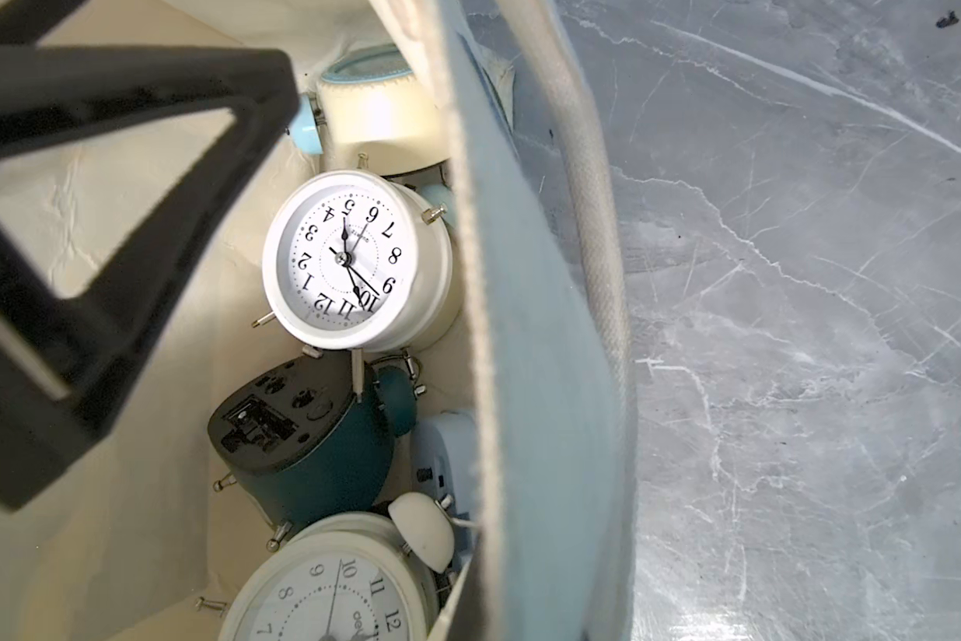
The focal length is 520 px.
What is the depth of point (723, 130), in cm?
34.1
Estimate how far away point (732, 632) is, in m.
0.29
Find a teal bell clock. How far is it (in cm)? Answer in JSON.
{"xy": [302, 436], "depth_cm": 26.3}
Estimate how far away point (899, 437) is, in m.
0.30
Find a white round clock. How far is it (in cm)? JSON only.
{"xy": [358, 255], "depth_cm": 27.7}
